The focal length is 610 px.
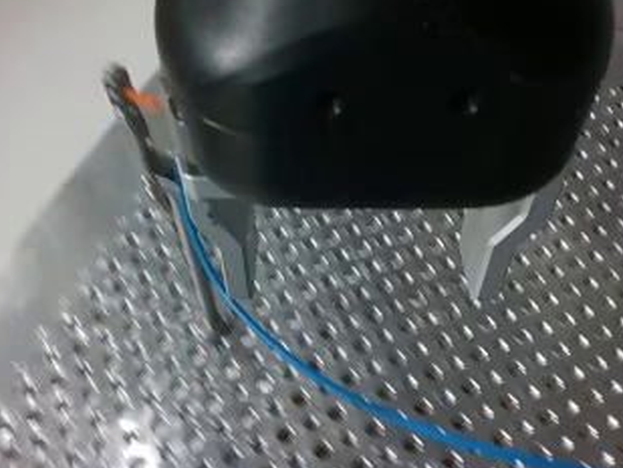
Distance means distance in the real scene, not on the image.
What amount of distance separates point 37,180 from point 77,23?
0.166 meters

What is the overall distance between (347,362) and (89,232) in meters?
0.174

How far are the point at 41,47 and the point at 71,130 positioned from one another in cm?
9.8

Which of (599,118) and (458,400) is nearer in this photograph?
(458,400)

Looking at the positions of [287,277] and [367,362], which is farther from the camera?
[287,277]

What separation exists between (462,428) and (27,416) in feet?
0.718

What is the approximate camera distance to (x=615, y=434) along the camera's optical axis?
306 mm

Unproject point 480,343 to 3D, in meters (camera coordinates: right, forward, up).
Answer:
(0.092, 0.334, -0.060)

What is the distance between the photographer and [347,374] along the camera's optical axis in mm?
323

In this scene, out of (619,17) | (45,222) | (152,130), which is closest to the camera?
(45,222)

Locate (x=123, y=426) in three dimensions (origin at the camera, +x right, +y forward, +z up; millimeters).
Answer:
(-94, 306, -96)

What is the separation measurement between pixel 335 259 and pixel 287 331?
0.182 ft

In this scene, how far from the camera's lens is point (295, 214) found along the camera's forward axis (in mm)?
381

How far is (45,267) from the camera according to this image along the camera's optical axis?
0.356 m

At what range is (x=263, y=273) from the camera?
35.6 centimetres

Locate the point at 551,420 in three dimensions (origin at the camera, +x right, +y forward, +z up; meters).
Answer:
(0.122, 0.311, -0.095)

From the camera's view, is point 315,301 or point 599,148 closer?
point 315,301

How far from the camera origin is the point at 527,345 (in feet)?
1.094

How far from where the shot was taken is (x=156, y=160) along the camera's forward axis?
0.767 feet

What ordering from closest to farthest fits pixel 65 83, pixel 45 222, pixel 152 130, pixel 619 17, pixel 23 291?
pixel 23 291 → pixel 45 222 → pixel 152 130 → pixel 65 83 → pixel 619 17

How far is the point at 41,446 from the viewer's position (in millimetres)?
300

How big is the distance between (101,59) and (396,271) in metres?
0.283

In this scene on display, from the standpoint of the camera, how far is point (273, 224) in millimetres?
377
